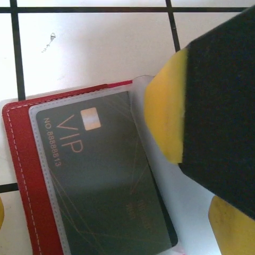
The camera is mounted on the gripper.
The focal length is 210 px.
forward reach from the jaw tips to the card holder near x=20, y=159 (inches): 0.7
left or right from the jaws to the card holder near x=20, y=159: left
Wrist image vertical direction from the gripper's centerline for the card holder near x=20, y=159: up
